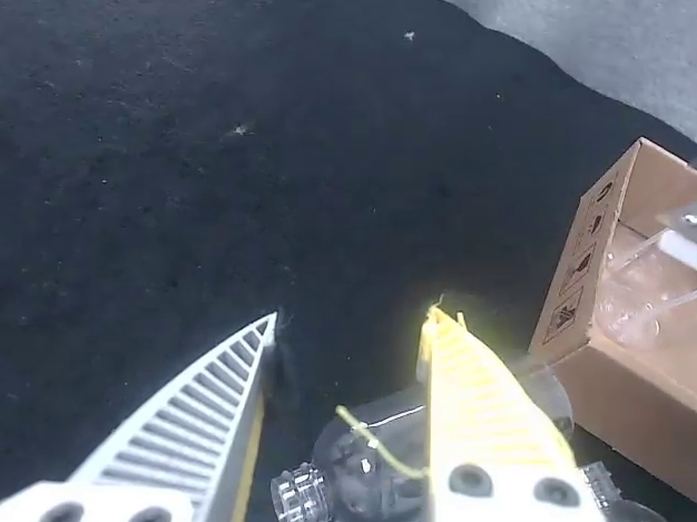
Query: What is the depth value of pixel (404, 48)?
[a] 2.3 inches
[b] 14.0 inches
[c] 4.2 inches
[d] 7.7 inches
Result: b
Query: What is the depth value of pixel (595, 425)?
[a] 37.3 inches
[b] 8.9 inches
[c] 4.4 inches
[d] 18.3 inches
Result: b
Query: What is the depth value of pixel (573, 508)?
[a] 1.0 inches
[b] 2.0 inches
[c] 1.4 inches
[d] 2.9 inches
Result: d
Query: What is the depth value of pixel (226, 454)?
[a] 2.1 inches
[b] 1.3 inches
[c] 0.8 inches
[d] 3.5 inches
Result: d
Query: What is the depth value of pixel (375, 263)?
[a] 5.9 inches
[b] 9.8 inches
Result: b
Query: What is the depth value of pixel (313, 351)?
[a] 2.3 inches
[b] 4.4 inches
[c] 8.5 inches
[d] 1.2 inches
Result: c
Query: How far away does pixel (76, 328) sit from the point where this was shot?
[a] 7.6 inches
[b] 14.7 inches
[c] 2.1 inches
[d] 4.0 inches
Result: a
Query: how far away is pixel (595, 425) from pixel (76, 328)
[a] 19.1 inches
[b] 12.9 inches
[c] 28.4 inches
[d] 8.7 inches
Result: d
